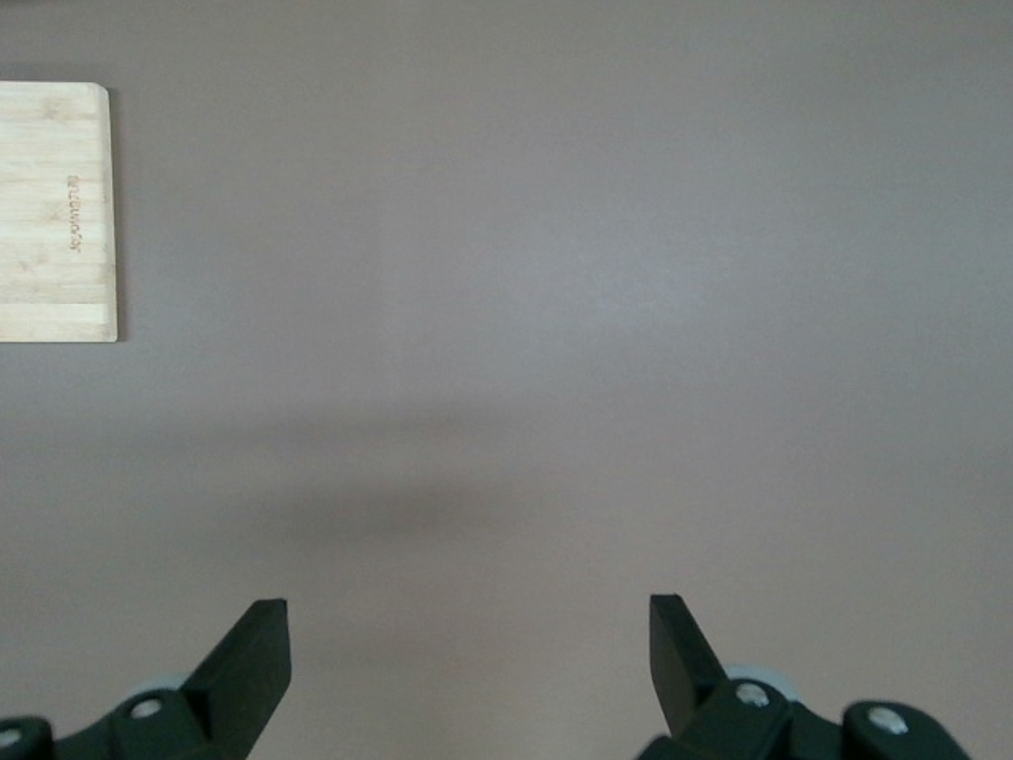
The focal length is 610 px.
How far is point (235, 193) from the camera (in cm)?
58.6
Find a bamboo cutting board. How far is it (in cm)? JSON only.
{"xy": [57, 246], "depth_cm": 57.4}
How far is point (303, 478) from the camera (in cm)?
60.5
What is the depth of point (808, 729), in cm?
10.2
